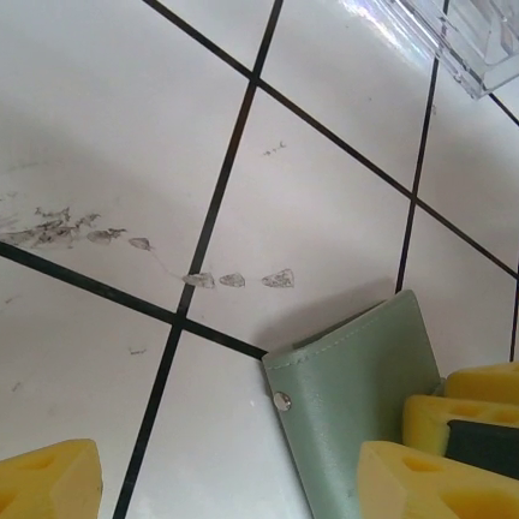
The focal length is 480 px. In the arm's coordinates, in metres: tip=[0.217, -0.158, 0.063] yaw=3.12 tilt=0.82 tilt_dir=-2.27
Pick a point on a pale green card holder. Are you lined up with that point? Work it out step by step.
Pale green card holder: pixel (346, 381)
Spot straight below the gripper: (122, 430)
Error right in the picture ≈ 0.074 m
Error up in the picture ≈ 0.014 m
Picture right, in the arm's axes = (cos(yaw), sin(yaw)) = (cos(3.12), sin(3.12)) = (-1.000, 0.022)
Picture up, in the arm's axes = (-sin(yaw), cos(yaw)) = (-0.022, -1.000)
Move = error right * picture right + error up * picture up = 0.074 * (-1.000, 0.022) + 0.014 * (-0.022, -1.000) = (-0.074, -0.012) m
Target = tip + move = (0.217, -0.158) + (-0.074, -0.012) = (0.143, -0.170) m
Length of the move = sqrt((-0.074)^2 + (-0.012)^2) = 0.075 m
Lined up (within 0.02 m)? 0.075 >= 0.02, so no
